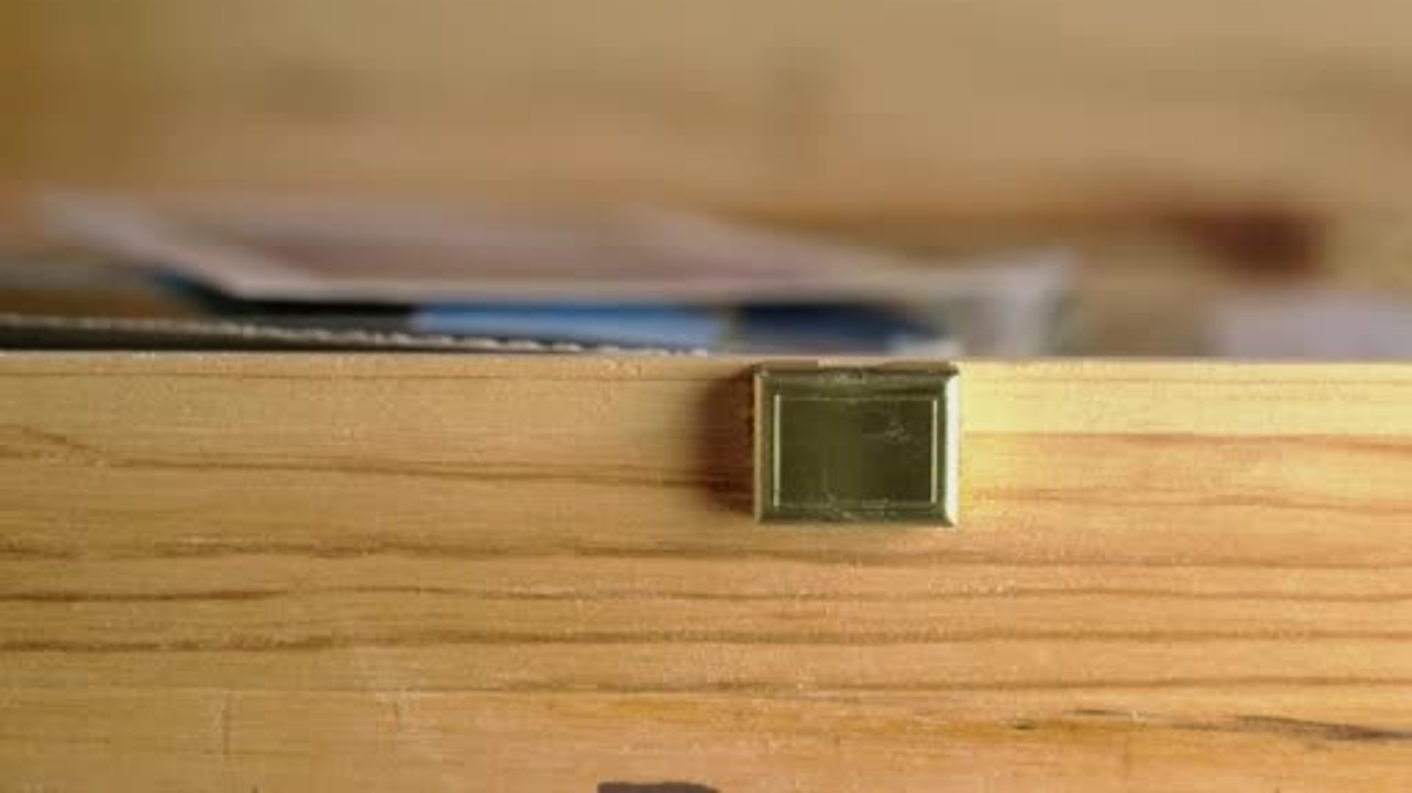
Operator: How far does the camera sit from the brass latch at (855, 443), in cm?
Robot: 33.5 centimetres
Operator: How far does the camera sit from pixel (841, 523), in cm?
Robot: 33.6 centimetres
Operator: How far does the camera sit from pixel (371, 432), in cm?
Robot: 33.9 centimetres
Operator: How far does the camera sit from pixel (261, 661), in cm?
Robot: 34.3 centimetres
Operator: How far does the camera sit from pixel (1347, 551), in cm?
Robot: 33.9 centimetres
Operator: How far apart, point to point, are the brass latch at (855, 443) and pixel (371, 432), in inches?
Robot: 2.3 inches
